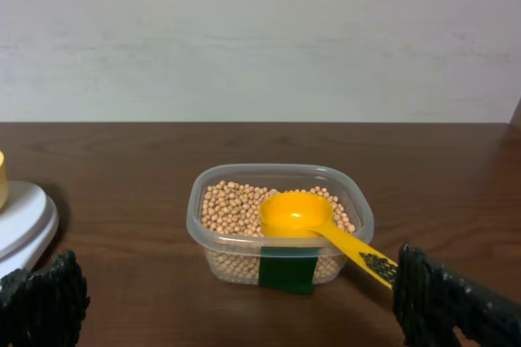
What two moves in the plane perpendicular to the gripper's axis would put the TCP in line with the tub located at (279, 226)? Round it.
0.04 m to the right / 0.08 m down.
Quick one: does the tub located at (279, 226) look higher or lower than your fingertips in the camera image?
Higher.
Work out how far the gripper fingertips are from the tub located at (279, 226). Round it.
0.17 m.
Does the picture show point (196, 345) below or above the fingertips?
Below.
